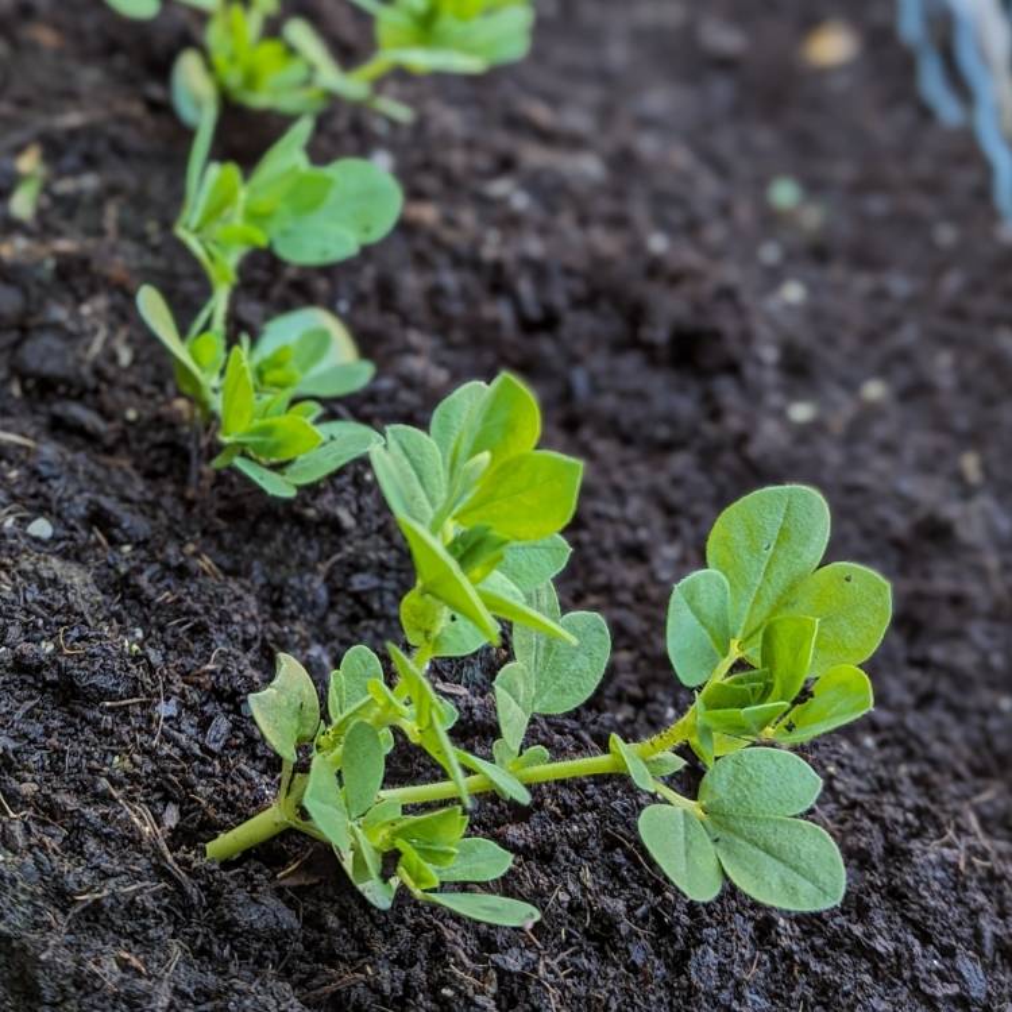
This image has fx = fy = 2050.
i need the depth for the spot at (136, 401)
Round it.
16 inches
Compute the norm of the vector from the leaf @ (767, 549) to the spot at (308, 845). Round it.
3 inches
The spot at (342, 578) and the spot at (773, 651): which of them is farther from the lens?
the spot at (342, 578)
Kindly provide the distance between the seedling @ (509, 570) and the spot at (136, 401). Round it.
5 inches
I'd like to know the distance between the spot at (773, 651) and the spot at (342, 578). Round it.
4 inches
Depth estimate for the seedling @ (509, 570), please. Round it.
12 inches
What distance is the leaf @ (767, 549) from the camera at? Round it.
13 inches
